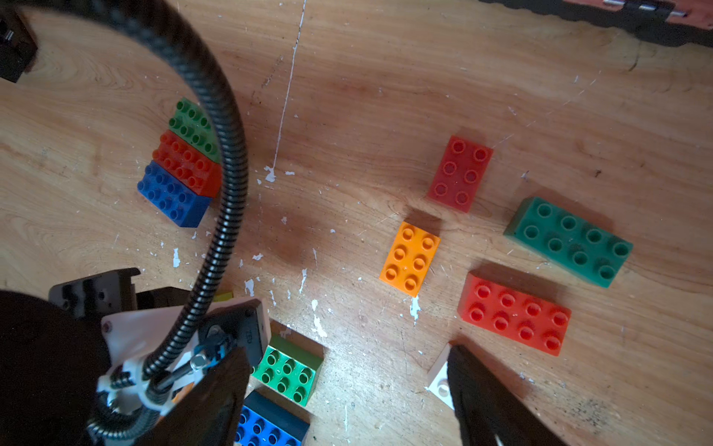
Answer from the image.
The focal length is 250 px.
The width of the orange brick at x=409, y=257 is 3.2 cm.
The object referred to as the orange brick at x=409, y=257 is roughly 4.8 cm long.
The dark green brick at x=569, y=241 lies at a distance from the orange brick at x=409, y=257 of about 10.7 cm.
The dark green brick at x=569, y=241 lies at roughly 17.1 cm from the camera.
